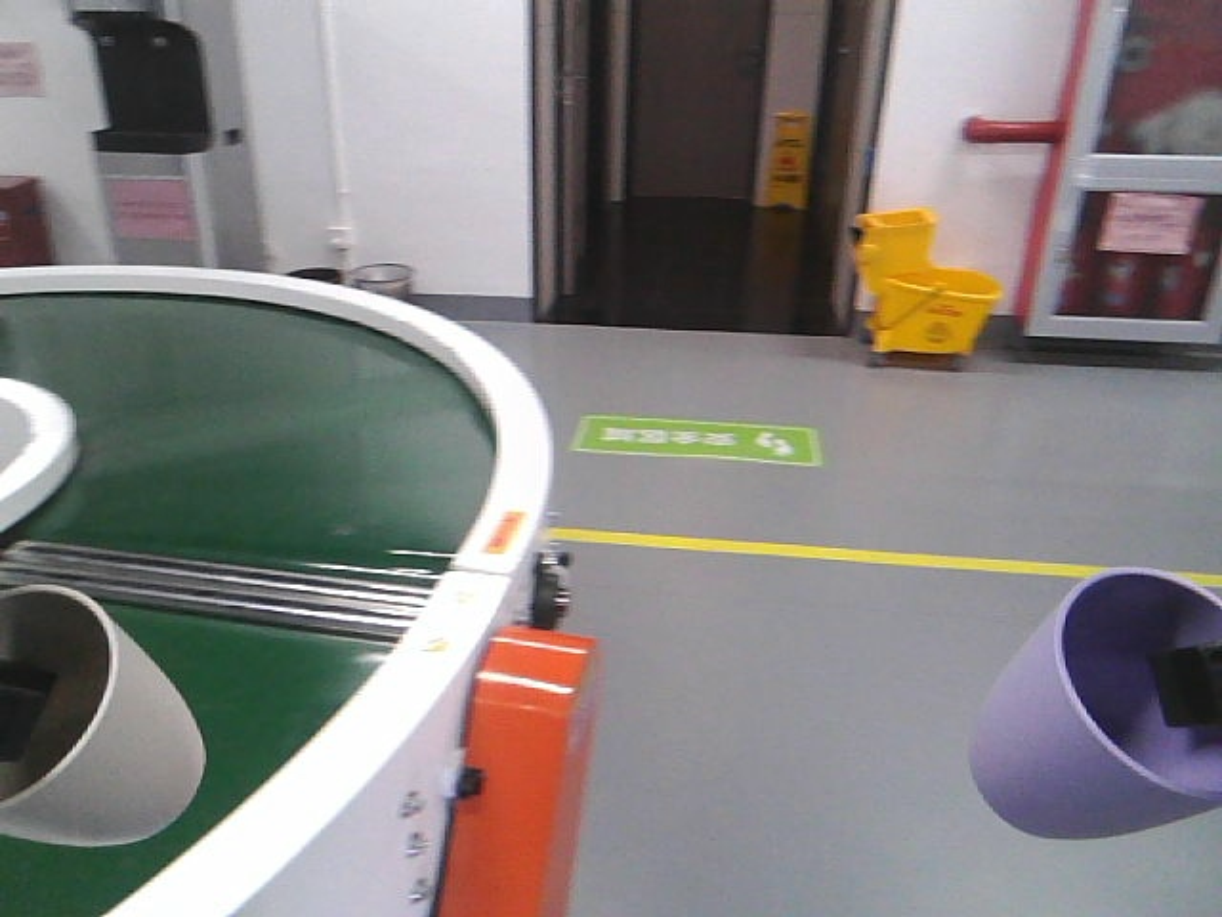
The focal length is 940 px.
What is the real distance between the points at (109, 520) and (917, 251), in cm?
288.7
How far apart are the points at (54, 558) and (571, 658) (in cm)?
59.3
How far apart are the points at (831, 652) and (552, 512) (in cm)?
124.2
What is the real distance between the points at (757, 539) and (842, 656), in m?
0.477
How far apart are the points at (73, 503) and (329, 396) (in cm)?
38.5
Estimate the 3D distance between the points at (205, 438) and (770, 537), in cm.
155.9
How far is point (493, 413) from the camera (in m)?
1.297
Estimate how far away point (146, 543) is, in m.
1.011
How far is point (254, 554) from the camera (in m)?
0.990
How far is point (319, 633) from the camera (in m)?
0.856
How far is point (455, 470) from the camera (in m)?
1.135
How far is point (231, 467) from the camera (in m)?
1.152
